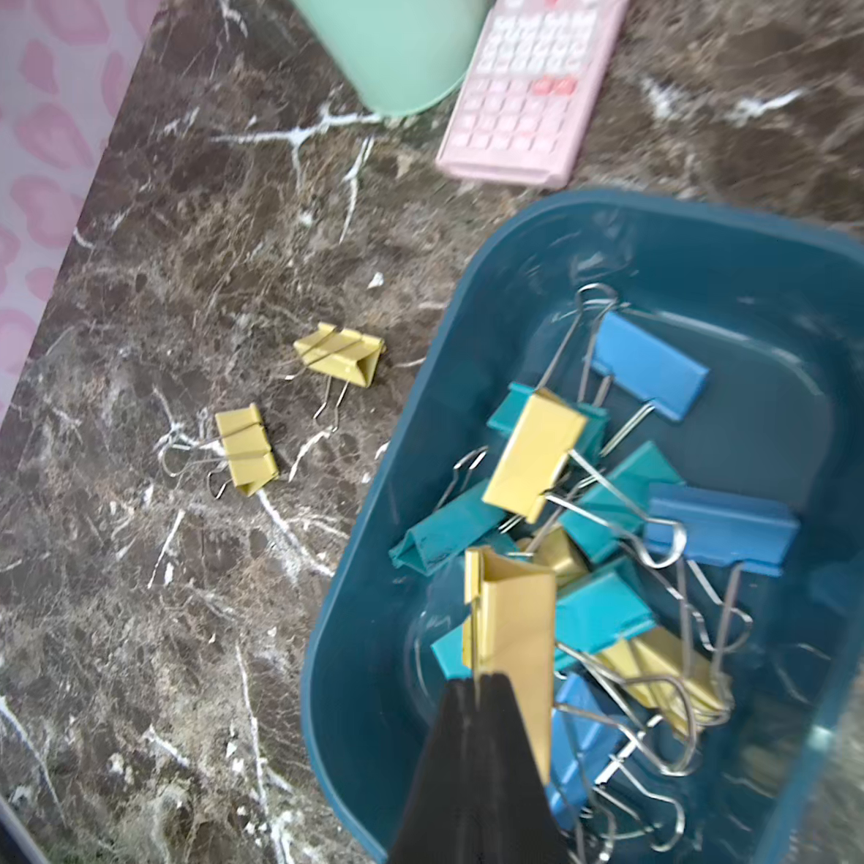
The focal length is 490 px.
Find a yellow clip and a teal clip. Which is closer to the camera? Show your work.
Yellow clip: pixel (339, 353), depth ≈ 28.9 cm
Teal clip: pixel (446, 532), depth ≈ 21.3 cm
Compare the depths: 21.3 < 28.9
Closer to the camera: teal clip
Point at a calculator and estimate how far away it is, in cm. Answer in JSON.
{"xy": [519, 118], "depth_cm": 27.1}
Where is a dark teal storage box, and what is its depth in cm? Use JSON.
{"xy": [817, 426], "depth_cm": 20.1}
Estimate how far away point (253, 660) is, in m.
0.297
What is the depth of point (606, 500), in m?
0.212
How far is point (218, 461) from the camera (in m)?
0.339
